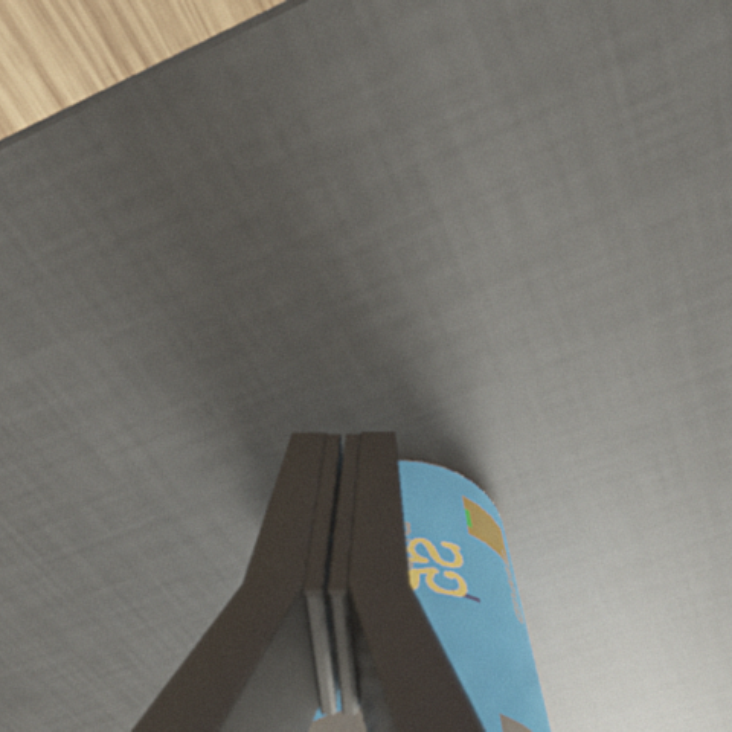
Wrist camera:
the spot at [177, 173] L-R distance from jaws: left 5.0 centimeters
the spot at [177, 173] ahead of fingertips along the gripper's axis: 9.9 centimeters
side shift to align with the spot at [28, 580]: left 12.3 centimeters
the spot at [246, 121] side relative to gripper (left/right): left
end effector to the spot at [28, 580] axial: 8.7 centimeters
